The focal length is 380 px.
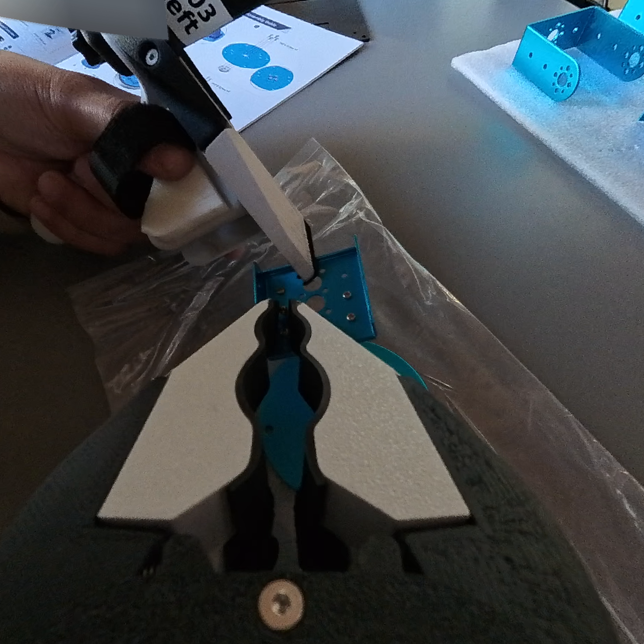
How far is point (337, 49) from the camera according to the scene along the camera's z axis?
347mm

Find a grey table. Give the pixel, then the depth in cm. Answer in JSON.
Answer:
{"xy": [447, 186], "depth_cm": 25.6}

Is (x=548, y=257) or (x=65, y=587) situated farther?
(x=548, y=257)

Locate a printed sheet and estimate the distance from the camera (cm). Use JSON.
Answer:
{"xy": [276, 65], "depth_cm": 33.7}

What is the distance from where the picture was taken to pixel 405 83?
1.049ft

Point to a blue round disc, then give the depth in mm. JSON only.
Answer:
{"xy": [286, 420], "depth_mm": 171}

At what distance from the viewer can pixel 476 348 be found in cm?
19.2

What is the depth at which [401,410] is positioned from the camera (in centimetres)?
8.7

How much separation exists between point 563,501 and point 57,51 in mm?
506

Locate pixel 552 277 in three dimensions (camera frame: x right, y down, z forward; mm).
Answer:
(121, -22, 216)

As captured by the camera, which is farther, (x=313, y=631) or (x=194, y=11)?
(x=194, y=11)

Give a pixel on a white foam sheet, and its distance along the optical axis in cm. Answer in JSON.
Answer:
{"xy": [609, 140], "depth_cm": 27.1}

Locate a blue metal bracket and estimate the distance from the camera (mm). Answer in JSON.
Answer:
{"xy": [330, 298], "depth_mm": 153}

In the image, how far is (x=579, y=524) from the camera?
5.97 inches

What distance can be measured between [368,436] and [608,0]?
484 millimetres

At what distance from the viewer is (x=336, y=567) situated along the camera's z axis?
141mm

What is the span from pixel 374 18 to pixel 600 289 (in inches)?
12.95

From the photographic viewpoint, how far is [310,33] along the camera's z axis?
363 mm

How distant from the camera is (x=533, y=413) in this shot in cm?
17.5

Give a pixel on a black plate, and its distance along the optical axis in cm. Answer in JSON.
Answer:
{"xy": [335, 6], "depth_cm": 39.3}

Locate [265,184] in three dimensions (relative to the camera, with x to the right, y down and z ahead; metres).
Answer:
(-0.024, -0.054, 0.154)

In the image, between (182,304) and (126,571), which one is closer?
(126,571)
